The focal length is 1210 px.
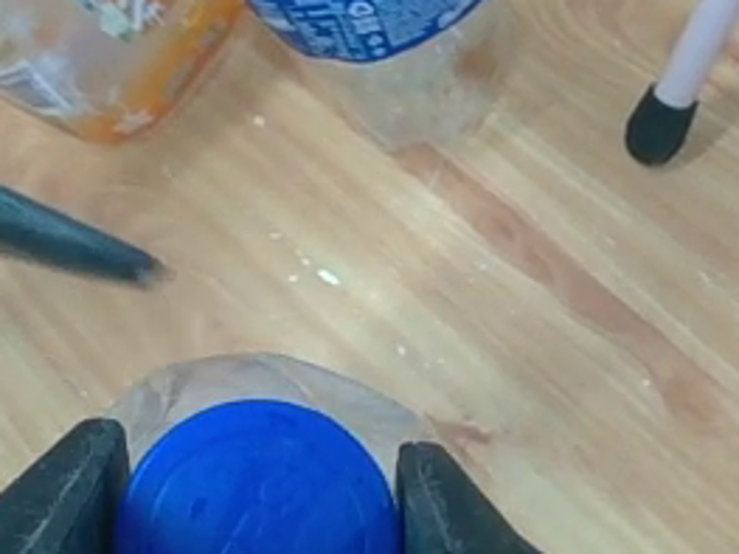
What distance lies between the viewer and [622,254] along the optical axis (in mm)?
413

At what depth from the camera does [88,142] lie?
1.549ft

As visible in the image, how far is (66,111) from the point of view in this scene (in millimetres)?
418

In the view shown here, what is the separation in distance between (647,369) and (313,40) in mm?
151

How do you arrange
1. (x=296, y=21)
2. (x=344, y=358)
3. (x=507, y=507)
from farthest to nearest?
(x=344, y=358)
(x=507, y=507)
(x=296, y=21)

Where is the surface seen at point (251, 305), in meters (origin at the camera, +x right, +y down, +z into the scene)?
(-0.043, 0.010, 0.435)

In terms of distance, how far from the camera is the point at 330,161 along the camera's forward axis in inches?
17.60

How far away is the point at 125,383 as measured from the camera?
0.43 m

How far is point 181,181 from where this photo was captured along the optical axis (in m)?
0.46

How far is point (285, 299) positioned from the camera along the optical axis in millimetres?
433

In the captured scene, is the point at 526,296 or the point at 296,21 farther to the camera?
the point at 526,296

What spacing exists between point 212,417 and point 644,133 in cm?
31.0

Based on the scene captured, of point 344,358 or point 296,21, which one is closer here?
point 296,21

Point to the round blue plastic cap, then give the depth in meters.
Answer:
(257, 549), 0.118 meters

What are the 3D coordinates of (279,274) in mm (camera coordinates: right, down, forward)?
(-33, -1, 437)

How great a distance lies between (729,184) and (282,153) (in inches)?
6.27

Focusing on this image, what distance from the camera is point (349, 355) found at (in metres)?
0.42

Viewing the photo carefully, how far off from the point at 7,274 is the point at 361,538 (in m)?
0.37
